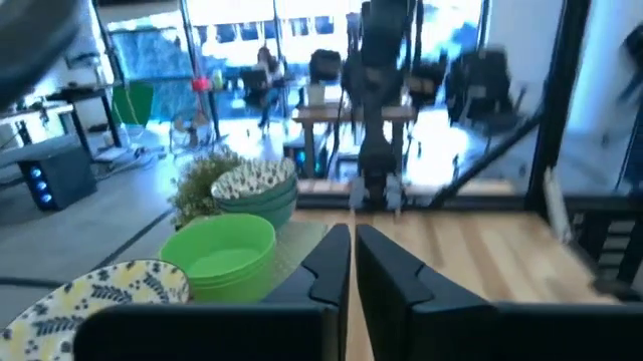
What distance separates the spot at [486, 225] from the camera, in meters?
About 0.712 m.
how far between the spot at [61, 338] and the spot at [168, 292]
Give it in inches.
Around 2.8 in, point to point.
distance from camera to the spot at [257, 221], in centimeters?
Approximately 38.1 cm.
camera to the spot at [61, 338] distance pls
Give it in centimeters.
The depth is 22.8 cm.
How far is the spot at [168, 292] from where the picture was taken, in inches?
10.4 in, roughly.
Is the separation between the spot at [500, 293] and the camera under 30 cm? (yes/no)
no
